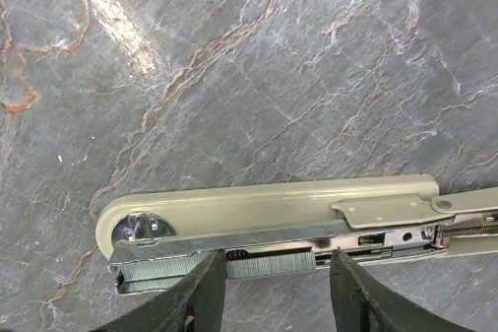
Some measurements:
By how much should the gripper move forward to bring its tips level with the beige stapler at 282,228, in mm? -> About 14 mm
